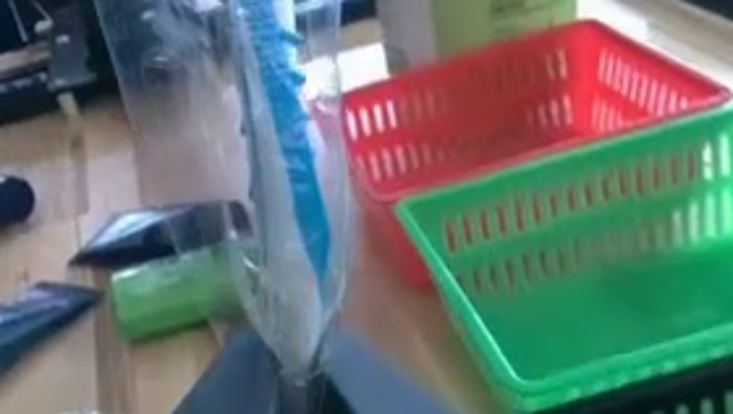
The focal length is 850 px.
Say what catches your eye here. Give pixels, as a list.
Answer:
- clear wrapped stick (242, 85)

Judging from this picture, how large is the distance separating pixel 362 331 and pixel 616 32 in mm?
192

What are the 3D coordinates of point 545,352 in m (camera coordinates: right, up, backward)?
(0.064, -0.054, -0.329)

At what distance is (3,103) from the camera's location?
1.995 feet

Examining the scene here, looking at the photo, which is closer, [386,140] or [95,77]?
[386,140]

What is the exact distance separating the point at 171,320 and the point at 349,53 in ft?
0.997

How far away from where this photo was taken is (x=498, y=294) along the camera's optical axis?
0.350 meters

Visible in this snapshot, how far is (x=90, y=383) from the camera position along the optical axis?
349mm

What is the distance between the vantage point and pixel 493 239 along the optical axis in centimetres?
34.3

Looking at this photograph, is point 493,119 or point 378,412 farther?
point 493,119

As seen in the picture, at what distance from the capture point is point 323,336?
9.2cm

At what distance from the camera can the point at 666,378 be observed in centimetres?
24.0

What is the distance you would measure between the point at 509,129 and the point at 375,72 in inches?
5.82

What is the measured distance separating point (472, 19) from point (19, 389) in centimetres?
27.8

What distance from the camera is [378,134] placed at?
1.431 feet

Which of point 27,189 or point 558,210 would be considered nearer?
point 558,210

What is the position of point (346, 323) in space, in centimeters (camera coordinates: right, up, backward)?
(-1.0, -4.9, -36.1)

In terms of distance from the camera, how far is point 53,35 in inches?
26.55
